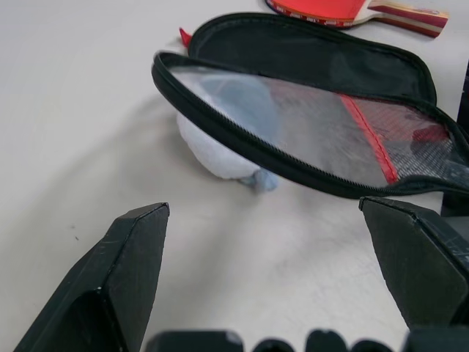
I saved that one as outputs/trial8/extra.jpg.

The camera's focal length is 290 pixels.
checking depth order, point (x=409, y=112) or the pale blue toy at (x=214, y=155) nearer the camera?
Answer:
Should be the pale blue toy at (x=214, y=155).
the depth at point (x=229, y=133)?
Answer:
Looks like 11.7 cm.
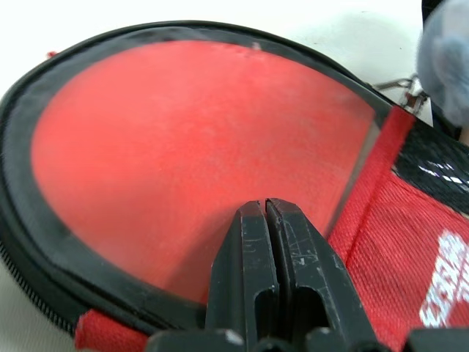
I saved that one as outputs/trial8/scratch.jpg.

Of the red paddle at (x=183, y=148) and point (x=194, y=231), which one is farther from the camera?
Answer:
The red paddle at (x=183, y=148) is deeper.
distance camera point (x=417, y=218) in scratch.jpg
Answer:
Roughly 10.7 cm.
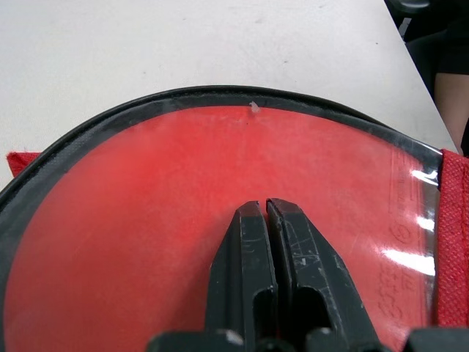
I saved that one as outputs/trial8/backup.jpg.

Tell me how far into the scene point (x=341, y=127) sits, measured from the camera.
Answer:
About 14.1 cm.
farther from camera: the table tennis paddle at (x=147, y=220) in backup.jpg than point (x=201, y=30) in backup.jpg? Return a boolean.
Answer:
False
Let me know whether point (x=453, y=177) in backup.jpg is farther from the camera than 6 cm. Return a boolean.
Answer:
True
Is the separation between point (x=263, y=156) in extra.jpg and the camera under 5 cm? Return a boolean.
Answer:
False
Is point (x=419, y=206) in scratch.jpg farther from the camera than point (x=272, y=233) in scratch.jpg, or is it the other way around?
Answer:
I think point (x=419, y=206) in scratch.jpg.
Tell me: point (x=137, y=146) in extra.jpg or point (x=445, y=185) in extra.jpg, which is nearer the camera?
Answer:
Point (x=445, y=185) in extra.jpg sits closer.
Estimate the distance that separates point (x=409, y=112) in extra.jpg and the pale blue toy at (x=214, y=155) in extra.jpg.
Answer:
The distance is about 19.3 cm.
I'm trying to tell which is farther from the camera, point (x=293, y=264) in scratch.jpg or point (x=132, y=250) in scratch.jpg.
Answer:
Probably point (x=132, y=250) in scratch.jpg.
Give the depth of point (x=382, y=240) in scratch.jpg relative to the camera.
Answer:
10.1 cm.
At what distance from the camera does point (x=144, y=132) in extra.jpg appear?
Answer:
Point (x=144, y=132) in extra.jpg sits about 24.7 cm away.
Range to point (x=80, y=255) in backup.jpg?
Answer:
9.9 cm or so.
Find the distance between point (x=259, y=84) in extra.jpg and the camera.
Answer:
21.5 cm, roughly.
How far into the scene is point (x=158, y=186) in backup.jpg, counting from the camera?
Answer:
Looks like 11.6 cm.
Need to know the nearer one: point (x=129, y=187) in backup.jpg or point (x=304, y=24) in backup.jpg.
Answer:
The closer one is point (x=129, y=187) in backup.jpg.
